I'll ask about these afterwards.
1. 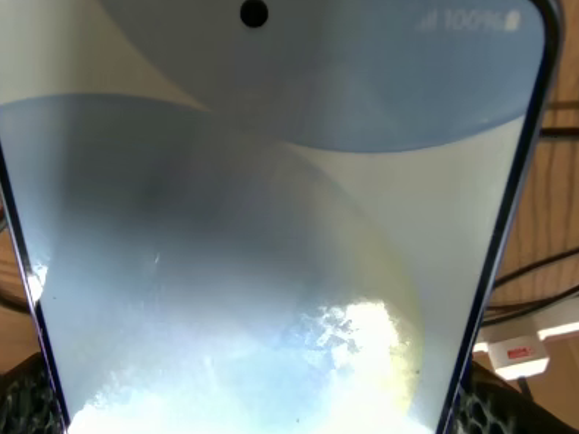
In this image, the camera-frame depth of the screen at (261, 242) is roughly 7.2 centimeters.
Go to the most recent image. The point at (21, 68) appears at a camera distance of 5.9 centimeters.
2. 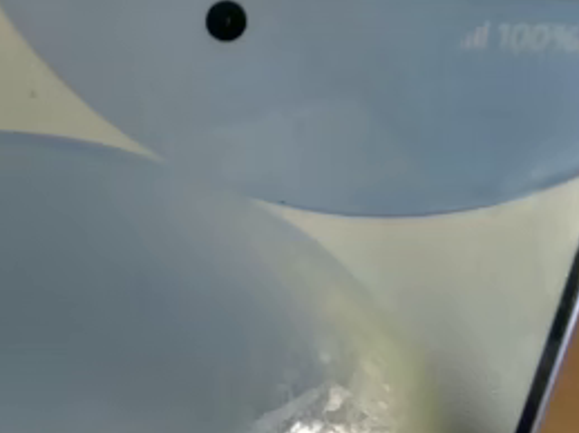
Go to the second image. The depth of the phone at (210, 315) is 7.2 centimeters.
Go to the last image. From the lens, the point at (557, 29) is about 6.4 centimeters away.
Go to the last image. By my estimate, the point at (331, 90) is 6.4 centimeters from the camera.
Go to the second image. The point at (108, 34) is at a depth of 6.0 centimeters.
